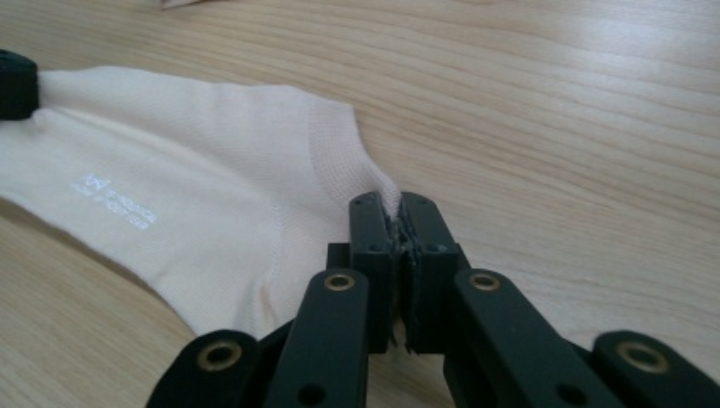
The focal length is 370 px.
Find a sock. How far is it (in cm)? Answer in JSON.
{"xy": [201, 175], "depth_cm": 12.4}
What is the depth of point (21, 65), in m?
0.15
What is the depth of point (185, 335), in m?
0.10
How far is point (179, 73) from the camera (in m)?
0.17
